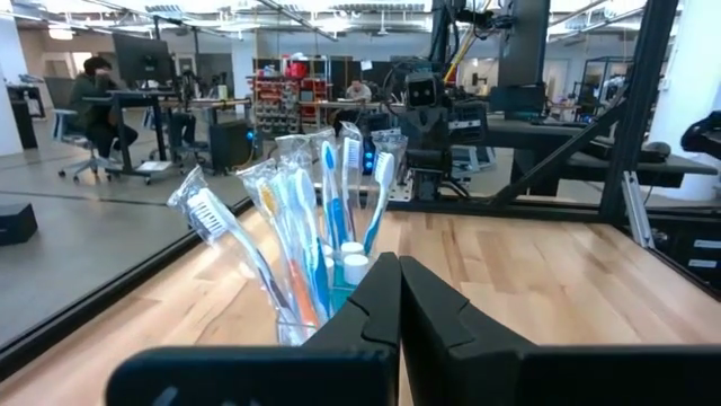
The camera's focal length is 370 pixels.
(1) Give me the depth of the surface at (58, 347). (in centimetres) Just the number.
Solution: 29.2
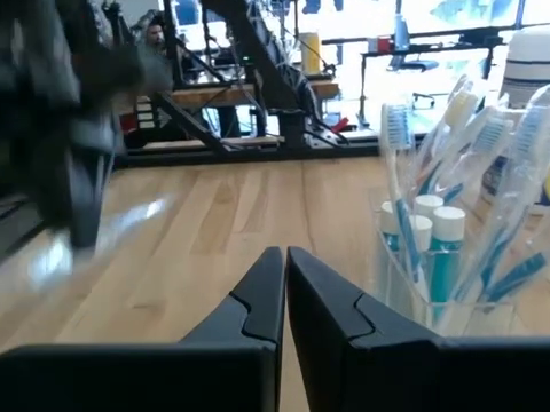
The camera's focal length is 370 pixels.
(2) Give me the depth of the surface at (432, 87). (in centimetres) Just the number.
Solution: 364.0
